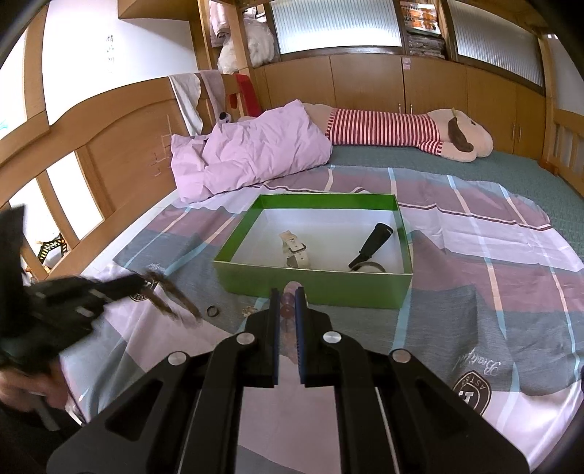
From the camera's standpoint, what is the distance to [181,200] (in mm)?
696

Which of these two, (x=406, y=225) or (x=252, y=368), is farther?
(x=406, y=225)

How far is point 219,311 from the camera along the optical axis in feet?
1.071

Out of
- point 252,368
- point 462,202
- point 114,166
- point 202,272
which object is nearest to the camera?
point 252,368

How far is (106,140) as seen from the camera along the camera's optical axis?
446 mm

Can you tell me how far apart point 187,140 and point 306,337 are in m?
0.827

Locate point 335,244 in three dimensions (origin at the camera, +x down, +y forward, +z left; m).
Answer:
(0.011, 0.408, -0.087)

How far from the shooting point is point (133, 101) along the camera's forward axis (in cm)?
48.7

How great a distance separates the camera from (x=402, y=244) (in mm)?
305

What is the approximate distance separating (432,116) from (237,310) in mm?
1093

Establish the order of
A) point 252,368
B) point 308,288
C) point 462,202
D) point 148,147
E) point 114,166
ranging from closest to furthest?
point 252,368, point 308,288, point 462,202, point 114,166, point 148,147

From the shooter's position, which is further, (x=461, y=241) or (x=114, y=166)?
(x=114, y=166)

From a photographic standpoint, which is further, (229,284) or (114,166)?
(114,166)

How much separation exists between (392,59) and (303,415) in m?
1.360

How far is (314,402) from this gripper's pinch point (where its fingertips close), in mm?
165

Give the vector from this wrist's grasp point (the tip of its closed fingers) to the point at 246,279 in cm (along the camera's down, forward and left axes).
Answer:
(2.3, 18.7, 6.0)

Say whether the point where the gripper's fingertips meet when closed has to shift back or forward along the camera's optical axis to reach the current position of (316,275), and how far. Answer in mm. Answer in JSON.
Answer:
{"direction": "forward", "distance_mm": 144}

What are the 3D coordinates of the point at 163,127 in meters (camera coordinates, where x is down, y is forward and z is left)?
(-0.392, 0.641, 0.444)

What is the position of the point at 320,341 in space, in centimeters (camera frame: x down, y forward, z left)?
(3.9, 7.8, -1.2)

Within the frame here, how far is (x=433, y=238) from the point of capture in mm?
369

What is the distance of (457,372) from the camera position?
17.0 cm

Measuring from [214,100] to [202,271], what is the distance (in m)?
0.803

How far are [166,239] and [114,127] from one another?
0.392 metres

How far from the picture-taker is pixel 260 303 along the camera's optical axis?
33.0 centimetres

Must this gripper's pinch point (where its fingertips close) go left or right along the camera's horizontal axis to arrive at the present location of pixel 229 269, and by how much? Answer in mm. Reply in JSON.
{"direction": "left", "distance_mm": 85}

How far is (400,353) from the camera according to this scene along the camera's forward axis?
0.065m

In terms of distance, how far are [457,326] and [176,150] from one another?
87.6 centimetres
